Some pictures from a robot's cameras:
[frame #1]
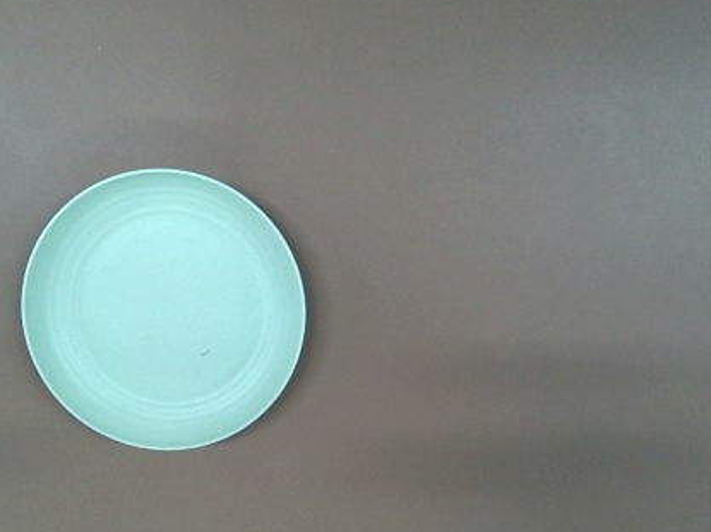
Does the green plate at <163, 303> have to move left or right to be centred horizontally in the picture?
right
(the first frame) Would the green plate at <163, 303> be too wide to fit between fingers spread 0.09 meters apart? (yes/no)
yes
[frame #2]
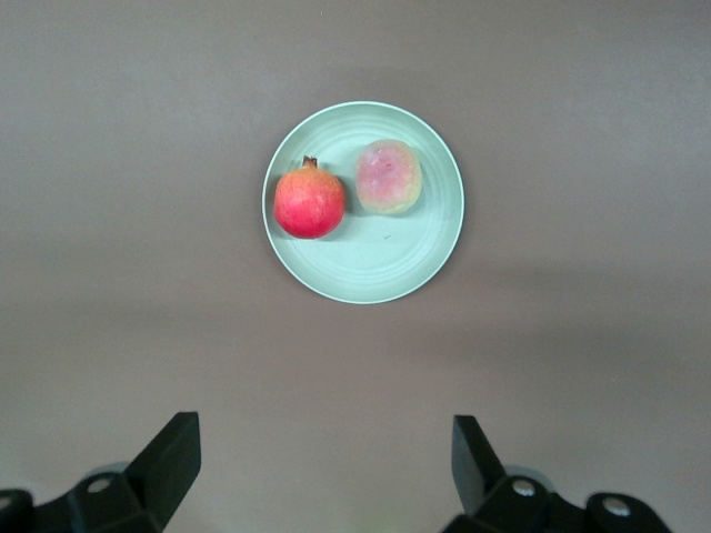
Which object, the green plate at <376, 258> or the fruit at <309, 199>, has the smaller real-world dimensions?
fruit
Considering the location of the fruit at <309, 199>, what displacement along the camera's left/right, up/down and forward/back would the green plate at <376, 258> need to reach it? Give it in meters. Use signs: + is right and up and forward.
[-0.070, +0.056, -0.085]
